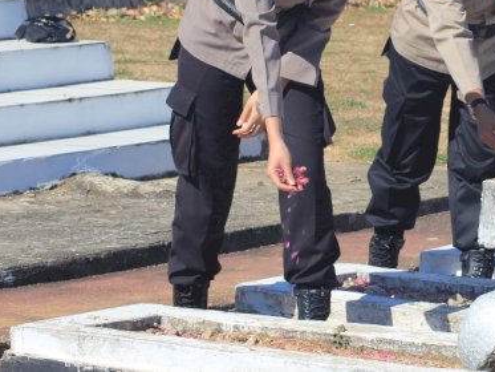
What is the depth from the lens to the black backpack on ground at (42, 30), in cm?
1637.0
